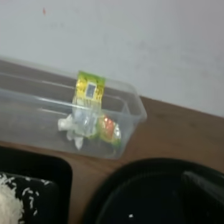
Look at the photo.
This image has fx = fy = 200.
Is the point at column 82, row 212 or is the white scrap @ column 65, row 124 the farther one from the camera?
white scrap @ column 65, row 124
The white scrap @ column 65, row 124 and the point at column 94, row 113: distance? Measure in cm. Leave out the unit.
4.8
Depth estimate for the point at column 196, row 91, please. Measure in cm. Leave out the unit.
61.7
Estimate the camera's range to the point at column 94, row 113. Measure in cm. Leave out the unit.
29.6
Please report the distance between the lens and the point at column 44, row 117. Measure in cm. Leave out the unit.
29.1
